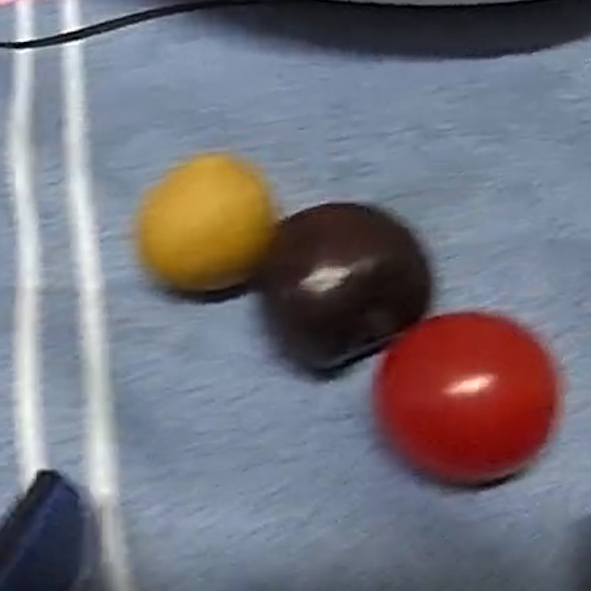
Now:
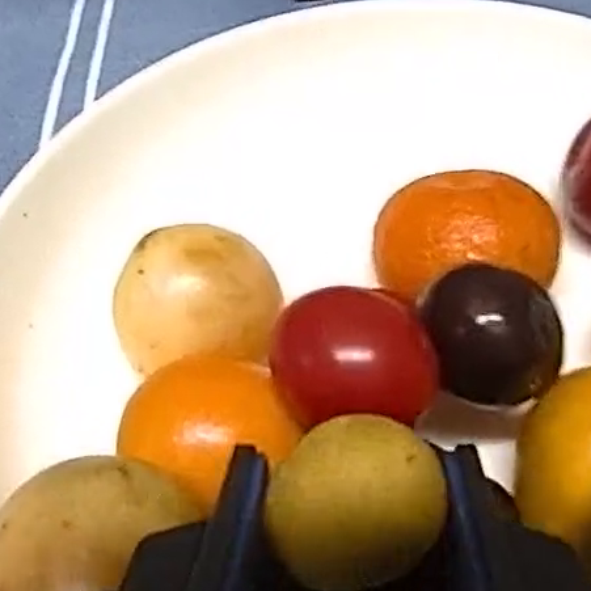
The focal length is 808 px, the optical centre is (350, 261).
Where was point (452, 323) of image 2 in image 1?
out of view
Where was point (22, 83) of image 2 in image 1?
out of view
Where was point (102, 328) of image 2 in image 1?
out of view
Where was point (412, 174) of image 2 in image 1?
out of view
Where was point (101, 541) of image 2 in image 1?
out of view
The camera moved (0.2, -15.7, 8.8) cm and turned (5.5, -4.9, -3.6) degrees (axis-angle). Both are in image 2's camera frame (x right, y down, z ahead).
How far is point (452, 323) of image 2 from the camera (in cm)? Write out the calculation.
Same point in image 1: out of view, so can't triangulate
Depth by eye ~ 14.7 cm
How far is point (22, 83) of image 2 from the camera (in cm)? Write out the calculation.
Same point in image 1: out of view, so can't triangulate
Depth by eye ~ 27.1 cm
